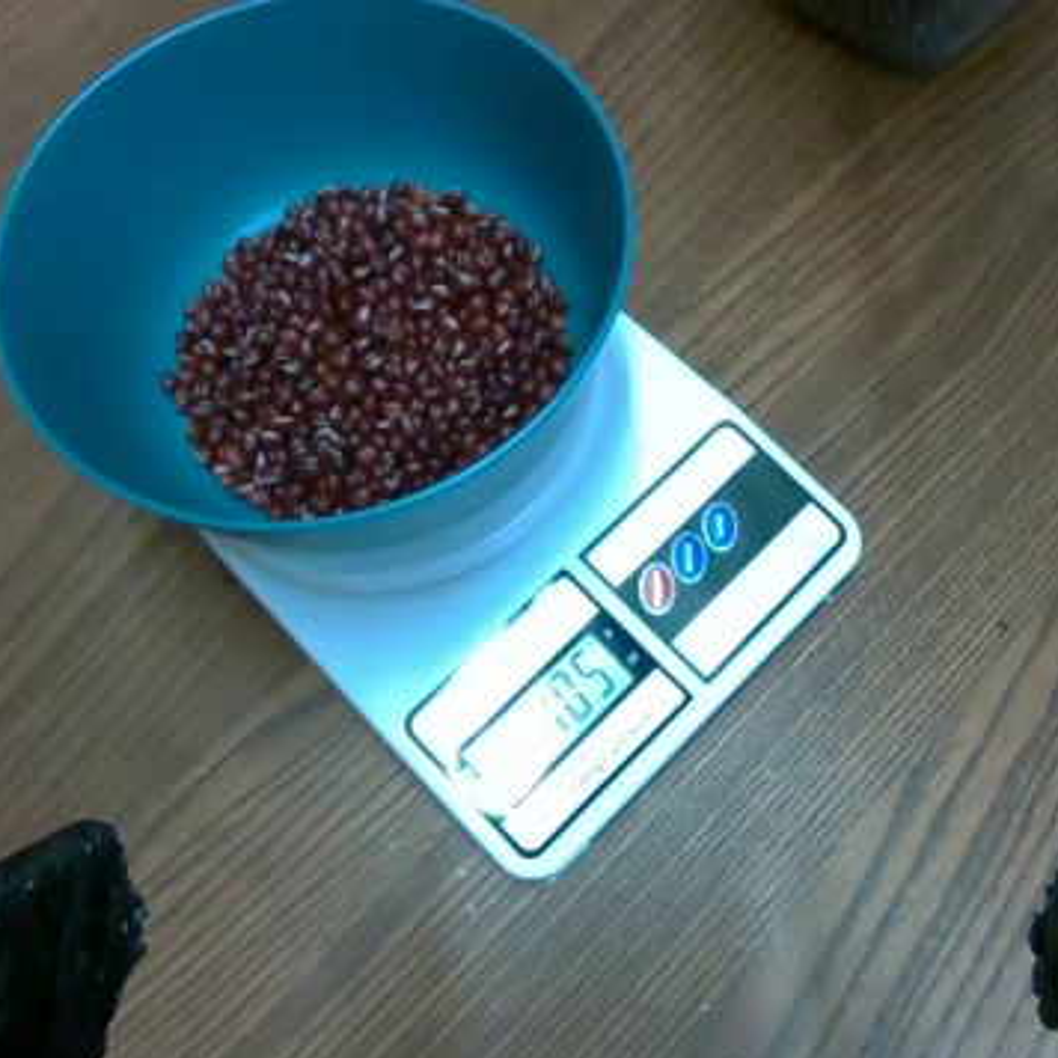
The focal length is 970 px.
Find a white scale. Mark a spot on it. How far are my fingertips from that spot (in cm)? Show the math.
Where the fingertips would meet: pixel (598, 879), depth ≈ 9.5 cm
White scale: pixel (533, 640), depth ≈ 29.3 cm
Ahead = object depth - fingertip depth = 29.3 - 9.5 = 19.8 cm
Right of the fingertips ≈ -2.2 cm
Down from the fingertips ≈ -0.3 cm
Straight-line distance = √(ahead² + right² + down²) = √(19.8² + (-2.2)² + (-0.3)²) = 19.9 cm
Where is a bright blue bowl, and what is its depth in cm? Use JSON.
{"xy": [301, 93], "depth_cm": 29.7}
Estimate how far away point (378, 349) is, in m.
0.29
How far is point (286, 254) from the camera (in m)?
0.31
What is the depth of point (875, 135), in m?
0.38
